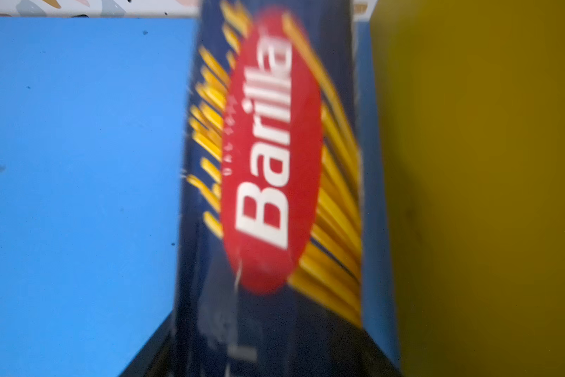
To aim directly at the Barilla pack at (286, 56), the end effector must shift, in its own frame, up.
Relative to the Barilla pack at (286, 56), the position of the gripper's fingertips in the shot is lower.
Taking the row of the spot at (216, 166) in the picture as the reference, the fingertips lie below it.
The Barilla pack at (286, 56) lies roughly 9 cm from the fingertips.
